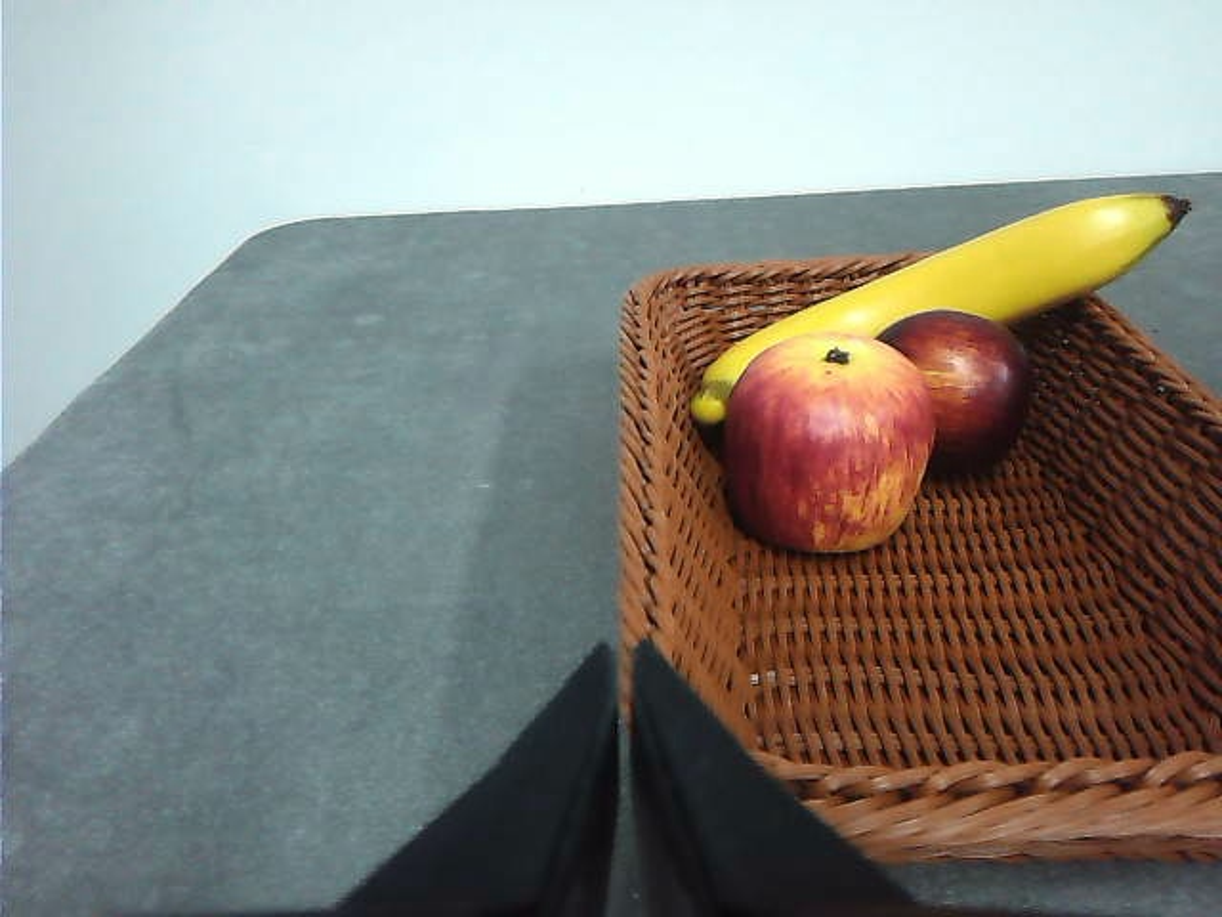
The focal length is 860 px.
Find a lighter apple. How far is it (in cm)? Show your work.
Pixel: (829, 411)
Opposite edges: (812, 550), (843, 335)
Span in pixels = √((843 - 812)² + (550 - 335)²) = 217 px
Actual span ≈ 7.5 cm
Distance = focal length · actual span / span in pixels = 860 · 7.5 / 217 = 29.7 cm
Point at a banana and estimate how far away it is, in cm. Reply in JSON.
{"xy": [1054, 256], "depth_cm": 33.0}
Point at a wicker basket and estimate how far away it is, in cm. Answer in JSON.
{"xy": [990, 682], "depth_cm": 25.8}
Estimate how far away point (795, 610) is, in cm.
28.7
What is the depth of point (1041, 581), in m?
0.295
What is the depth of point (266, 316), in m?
0.533
